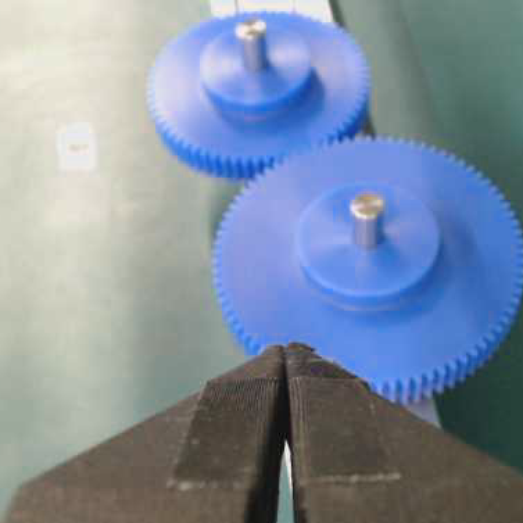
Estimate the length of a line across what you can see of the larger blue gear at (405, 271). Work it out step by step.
Real size: about 11.9 cm
Edge pixels: (225, 214), (518, 307)
Size in pixels = sqrt((518 - 225)^2 + (307 - 214)^2) = 307 px
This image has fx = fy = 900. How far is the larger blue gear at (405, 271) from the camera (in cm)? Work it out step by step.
Distance = focal length * real size / size in pixels = 900 * 11.9 / 307 = 34.9 cm
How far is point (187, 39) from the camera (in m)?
0.414
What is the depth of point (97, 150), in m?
0.455
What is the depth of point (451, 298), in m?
0.330
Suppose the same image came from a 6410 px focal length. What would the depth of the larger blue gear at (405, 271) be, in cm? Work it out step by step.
Distance = focal length * real size / size in pixels = 6410 * 11.9 / 307 = 248.5 cm
